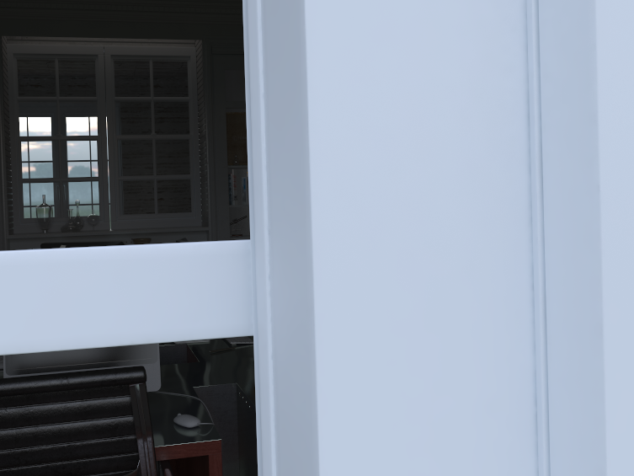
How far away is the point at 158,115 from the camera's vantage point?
597 cm

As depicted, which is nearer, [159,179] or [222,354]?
[222,354]

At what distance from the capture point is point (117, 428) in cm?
183

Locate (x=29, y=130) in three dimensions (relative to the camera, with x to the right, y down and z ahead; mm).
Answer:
(-2242, -840, 5680)

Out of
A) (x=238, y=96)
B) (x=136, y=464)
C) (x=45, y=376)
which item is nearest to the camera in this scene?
(x=45, y=376)

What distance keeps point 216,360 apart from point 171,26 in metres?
3.30

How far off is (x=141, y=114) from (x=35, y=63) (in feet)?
2.93

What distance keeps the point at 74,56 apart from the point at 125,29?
0.54m

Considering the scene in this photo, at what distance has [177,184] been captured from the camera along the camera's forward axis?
6.04 metres

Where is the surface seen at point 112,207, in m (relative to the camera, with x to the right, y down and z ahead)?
(-1.64, -0.24, 5.87)

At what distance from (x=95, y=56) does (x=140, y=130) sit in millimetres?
676

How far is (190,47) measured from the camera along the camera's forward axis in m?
5.99

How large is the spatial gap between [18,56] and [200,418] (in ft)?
14.0

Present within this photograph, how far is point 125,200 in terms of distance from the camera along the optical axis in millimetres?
5918

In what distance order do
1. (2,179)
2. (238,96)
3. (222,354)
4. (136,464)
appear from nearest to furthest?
1. (136,464)
2. (222,354)
3. (2,179)
4. (238,96)

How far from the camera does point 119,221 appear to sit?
5906 millimetres

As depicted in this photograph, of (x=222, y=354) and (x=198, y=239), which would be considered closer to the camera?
(x=222, y=354)

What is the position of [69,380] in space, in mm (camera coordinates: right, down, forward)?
(-583, 334, 1737)

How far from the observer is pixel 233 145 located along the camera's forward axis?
5939mm

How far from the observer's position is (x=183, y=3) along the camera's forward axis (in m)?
5.53

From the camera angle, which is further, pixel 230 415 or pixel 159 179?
pixel 159 179

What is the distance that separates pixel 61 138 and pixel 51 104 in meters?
0.28

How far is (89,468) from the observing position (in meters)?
1.84
